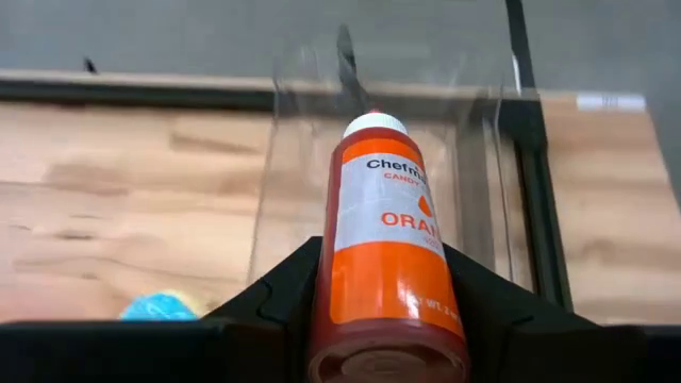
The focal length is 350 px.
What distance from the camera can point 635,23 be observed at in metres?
1.529

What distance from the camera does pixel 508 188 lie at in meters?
0.325

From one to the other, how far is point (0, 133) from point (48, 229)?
0.141m

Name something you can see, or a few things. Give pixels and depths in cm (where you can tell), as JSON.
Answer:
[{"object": "clear plastic container", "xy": [303, 149]}, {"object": "orange Chefmaster bottle", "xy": [385, 222], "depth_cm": 8.3}]

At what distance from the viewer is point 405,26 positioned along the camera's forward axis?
1.578 meters

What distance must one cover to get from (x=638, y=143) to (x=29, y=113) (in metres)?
0.648

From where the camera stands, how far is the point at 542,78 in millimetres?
1429

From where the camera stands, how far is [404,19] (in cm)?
159.3

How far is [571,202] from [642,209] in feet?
0.205

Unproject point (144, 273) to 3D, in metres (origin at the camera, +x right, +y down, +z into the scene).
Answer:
(-0.178, 0.071, 0.310)

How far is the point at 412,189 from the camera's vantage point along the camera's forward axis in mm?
96

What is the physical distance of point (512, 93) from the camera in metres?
0.338

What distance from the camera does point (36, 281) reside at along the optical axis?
0.310 metres

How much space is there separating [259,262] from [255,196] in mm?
65

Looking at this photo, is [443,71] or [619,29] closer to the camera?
[443,71]

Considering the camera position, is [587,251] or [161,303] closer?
[161,303]

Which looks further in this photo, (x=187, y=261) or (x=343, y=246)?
(x=187, y=261)

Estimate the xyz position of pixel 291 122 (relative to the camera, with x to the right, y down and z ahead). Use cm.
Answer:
(-5.4, -7.6, 36.6)
